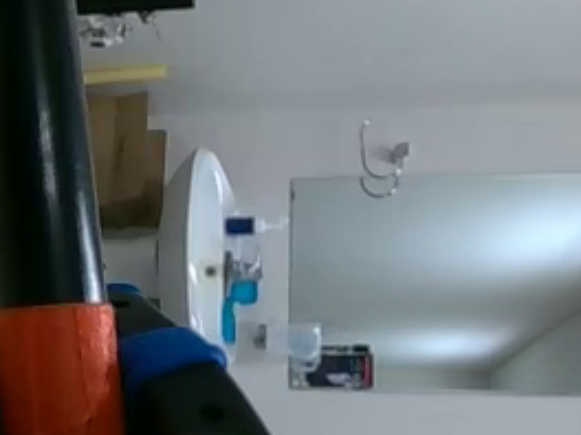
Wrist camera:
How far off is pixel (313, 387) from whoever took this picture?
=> About 241.2cm from the camera.
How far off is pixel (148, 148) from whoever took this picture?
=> About 241.6cm from the camera.
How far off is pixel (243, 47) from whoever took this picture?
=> About 233.3cm from the camera.
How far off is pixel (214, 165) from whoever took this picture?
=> About 221.1cm from the camera.
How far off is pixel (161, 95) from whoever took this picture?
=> About 257.5cm from the camera.
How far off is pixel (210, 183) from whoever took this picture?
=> About 219.7cm from the camera.
